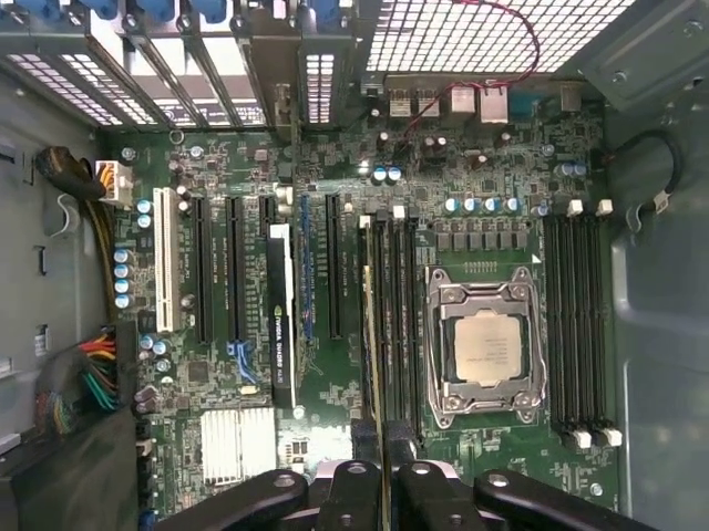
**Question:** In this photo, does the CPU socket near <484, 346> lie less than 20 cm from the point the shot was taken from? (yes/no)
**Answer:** No.

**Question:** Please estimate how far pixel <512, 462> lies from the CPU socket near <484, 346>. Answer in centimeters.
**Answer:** They're about 8.1 cm apart.

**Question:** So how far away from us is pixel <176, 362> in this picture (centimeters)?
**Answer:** Looks like 27.2 cm.

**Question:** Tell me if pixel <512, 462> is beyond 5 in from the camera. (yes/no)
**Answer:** Yes.

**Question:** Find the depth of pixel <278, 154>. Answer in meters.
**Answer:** It's about 0.279 m away.

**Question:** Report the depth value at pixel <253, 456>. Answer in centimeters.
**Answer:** It's about 26.6 cm away.

